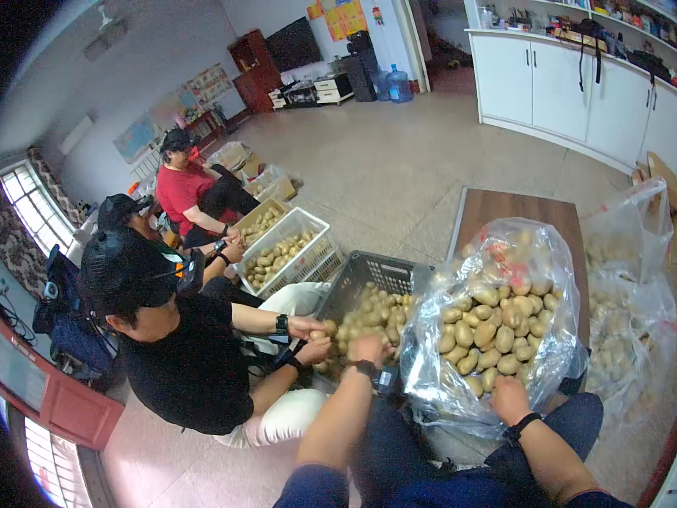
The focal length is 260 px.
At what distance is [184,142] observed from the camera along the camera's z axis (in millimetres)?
3729

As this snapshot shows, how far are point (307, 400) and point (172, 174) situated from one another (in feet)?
4.726

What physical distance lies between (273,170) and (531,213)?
178.7 centimetres

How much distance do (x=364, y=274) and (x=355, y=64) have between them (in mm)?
3216

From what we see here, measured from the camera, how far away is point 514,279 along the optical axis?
590mm

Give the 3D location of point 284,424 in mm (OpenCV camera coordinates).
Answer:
(-141, 407, 523)

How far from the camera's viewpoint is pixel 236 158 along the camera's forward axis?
2.125 m

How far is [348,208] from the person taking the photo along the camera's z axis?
1.592m

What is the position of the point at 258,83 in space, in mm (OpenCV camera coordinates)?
(-1665, -3294, 4125)

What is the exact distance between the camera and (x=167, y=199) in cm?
129.0

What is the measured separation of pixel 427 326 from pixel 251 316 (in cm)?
51.6

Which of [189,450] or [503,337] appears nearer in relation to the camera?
[503,337]

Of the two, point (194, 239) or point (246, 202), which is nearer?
point (194, 239)

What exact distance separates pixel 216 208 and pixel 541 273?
167.1 cm

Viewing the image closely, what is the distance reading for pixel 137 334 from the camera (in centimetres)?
39.2

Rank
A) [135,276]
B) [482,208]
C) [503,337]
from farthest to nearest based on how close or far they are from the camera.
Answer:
[482,208]
[503,337]
[135,276]

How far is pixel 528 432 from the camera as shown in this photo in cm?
31.0

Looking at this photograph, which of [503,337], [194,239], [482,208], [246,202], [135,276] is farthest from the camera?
[246,202]

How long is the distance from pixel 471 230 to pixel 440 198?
57.2 cm

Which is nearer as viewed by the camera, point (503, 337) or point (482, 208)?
point (503, 337)

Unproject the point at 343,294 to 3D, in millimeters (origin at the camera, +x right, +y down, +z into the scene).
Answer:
(21, 161, 1028)

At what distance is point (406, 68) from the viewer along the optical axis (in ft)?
8.294

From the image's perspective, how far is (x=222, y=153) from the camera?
2248 mm
